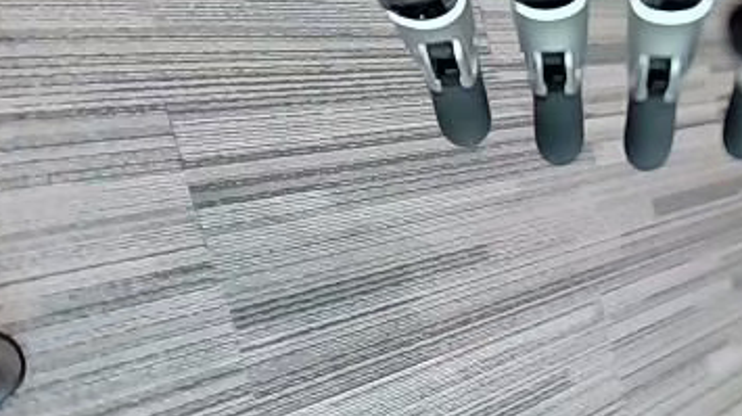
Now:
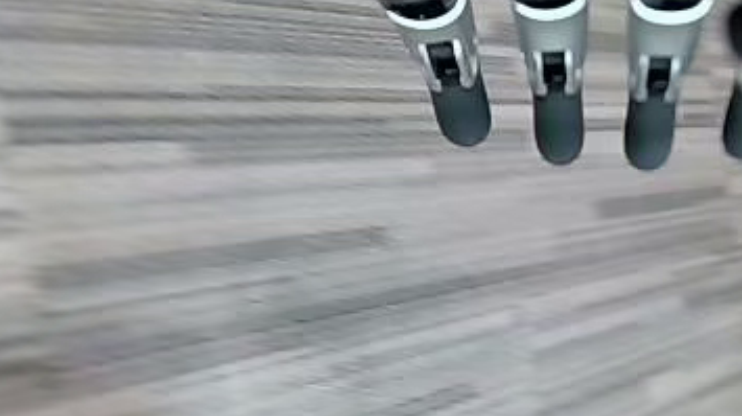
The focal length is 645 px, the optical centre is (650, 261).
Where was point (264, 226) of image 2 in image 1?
[398, 255]
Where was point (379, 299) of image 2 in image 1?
[491, 308]
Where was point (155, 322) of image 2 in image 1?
[326, 346]
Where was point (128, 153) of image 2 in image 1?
[289, 204]
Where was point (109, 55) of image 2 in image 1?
[264, 120]
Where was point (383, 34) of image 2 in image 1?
hidden
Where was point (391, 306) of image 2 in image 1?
[501, 312]
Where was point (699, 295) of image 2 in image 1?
out of view
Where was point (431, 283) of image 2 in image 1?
[529, 289]
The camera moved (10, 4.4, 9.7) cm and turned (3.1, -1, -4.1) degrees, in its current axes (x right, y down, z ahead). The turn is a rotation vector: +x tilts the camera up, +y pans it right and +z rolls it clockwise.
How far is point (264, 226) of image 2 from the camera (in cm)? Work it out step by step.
Match in image 1: (398, 255)
Lens distortion: small
Corrected for the turn = (398, 255) rotated by (-3.1, 1, 4.1) degrees = (411, 272)
Disparity in x = 411 - 264 = 147 px
Pixels from centre = 411 - 650 = -239 px
Depth = (focal length · move right - pixels from centre · move ahead) / disparity = (645 · 10 - (-239) · 9.7) / 147 = (6450 - (-2318.3)) / 147 = 8768.3 / 147 = 59.6 cm
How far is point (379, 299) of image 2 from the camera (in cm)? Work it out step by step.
Match in image 1: (491, 308)
Lens distortion: small
Corrected for the turn = (491, 308) rotated by (-3.1, 1, 4.1) degrees = (498, 332)
Disparity in x = 498 - 379 = 119 px
Pixels from centre = 498 - 650 = -152 px
Depth = (focal length · move right - pixels from centre · move ahead) / disparity = (645 · 10 - (-152) · 9.7) / 119 = (6450 - (-1474.4)) / 119 = 7924.4 / 119 = 66.6 cm
